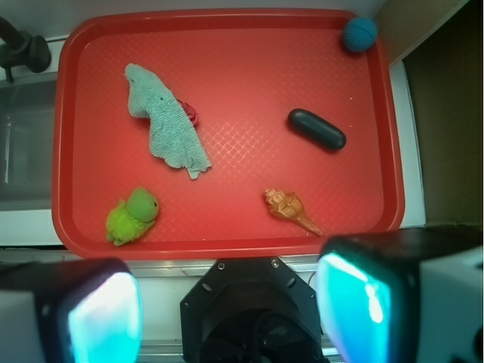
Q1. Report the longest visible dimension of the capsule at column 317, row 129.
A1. 7.2 centimeters.

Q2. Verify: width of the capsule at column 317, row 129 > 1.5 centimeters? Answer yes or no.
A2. Yes.

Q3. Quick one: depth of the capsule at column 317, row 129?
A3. 28.2 centimeters.

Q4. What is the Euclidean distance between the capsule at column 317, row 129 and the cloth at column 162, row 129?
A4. 17.1 centimeters.

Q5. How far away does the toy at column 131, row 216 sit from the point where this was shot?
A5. 26.5 centimeters.

